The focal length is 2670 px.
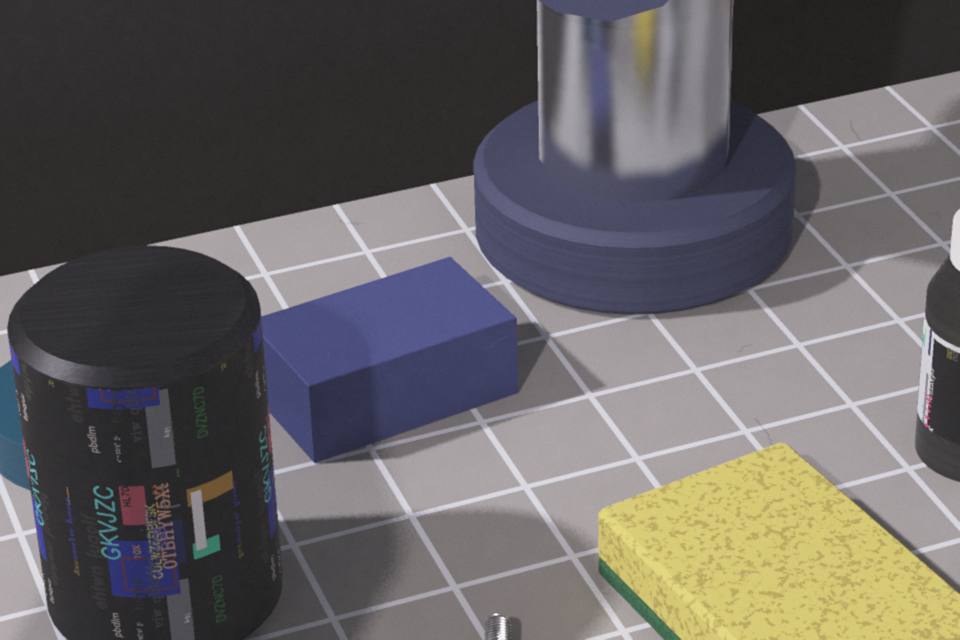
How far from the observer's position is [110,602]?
798 millimetres

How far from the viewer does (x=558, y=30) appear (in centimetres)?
94.9

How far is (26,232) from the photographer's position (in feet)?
3.67

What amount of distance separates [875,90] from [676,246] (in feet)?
0.64

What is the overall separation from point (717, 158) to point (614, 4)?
9.4 cm

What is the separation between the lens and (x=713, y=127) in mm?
970

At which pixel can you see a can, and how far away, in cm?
[148,446], 76.5 cm

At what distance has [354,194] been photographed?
1.17 metres

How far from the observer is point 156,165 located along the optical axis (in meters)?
1.12

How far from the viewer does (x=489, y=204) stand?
3.219 feet

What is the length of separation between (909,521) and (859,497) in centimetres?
2.0

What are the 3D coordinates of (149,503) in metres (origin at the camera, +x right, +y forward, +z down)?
(-0.096, 0.776, 0.053)

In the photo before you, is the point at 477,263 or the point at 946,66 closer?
the point at 477,263

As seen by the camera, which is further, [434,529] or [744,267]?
[744,267]

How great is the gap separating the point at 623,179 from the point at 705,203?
3.1 cm

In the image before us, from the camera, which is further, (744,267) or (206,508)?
(744,267)

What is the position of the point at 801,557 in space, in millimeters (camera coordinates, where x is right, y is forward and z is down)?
(97, 810, 72)

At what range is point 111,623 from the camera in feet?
2.63
